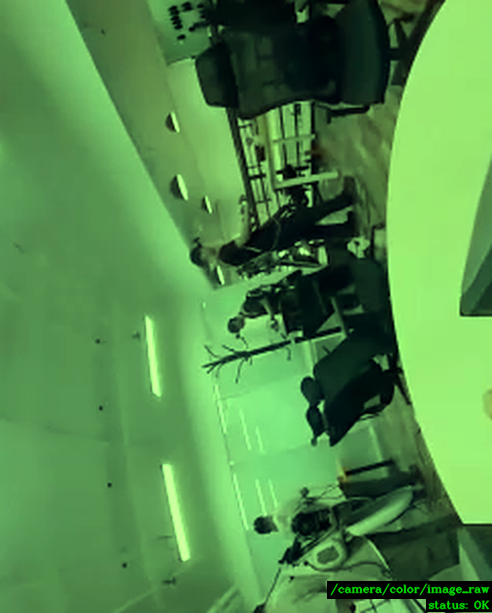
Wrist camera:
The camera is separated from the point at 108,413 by 13.4 ft.
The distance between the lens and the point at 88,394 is 12.8 ft.
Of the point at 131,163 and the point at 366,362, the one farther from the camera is the point at 131,163.
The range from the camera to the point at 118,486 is 11.5 ft.
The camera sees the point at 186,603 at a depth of 10.2 ft.
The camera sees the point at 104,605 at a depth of 7.2 ft.
